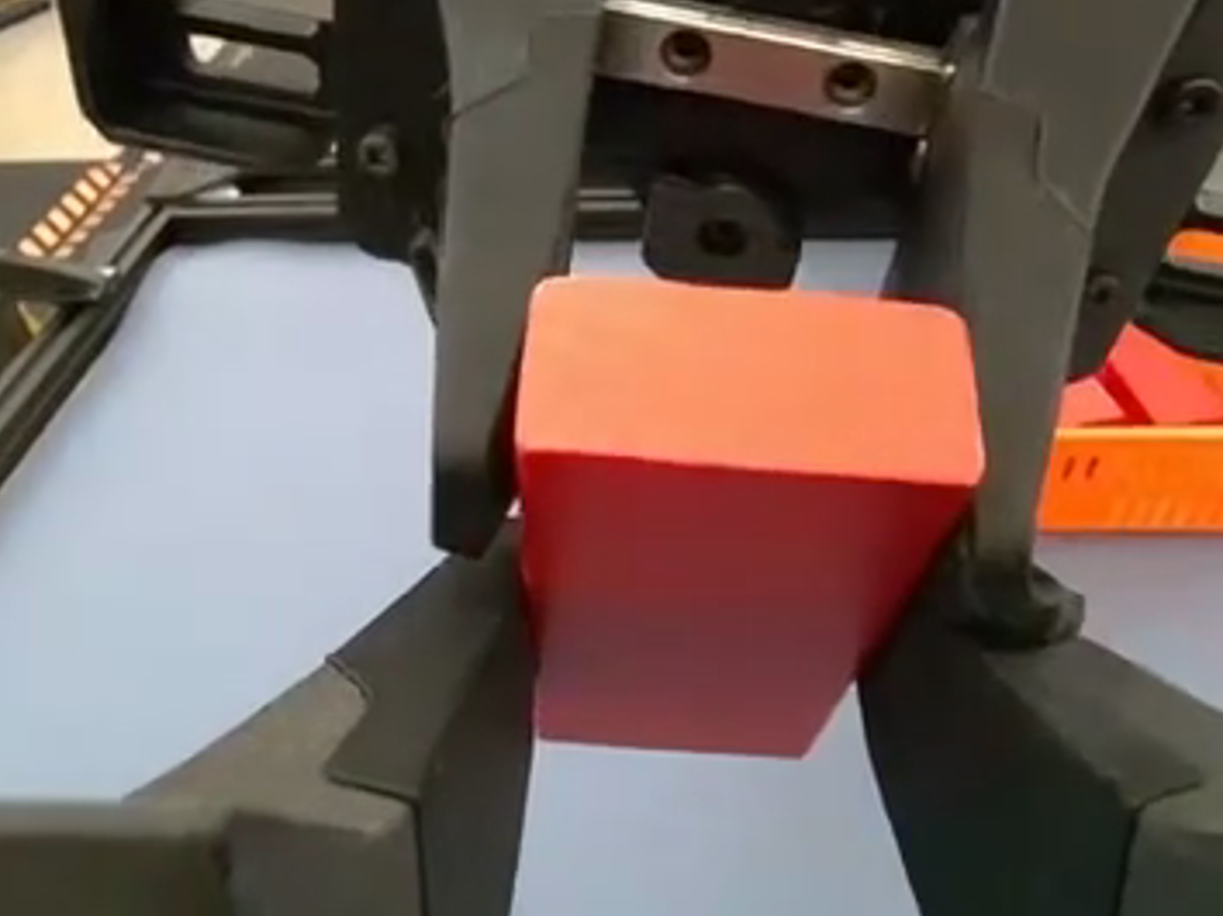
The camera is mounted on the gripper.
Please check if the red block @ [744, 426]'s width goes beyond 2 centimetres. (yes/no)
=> yes
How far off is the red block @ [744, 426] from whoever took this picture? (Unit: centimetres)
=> 8.1 centimetres
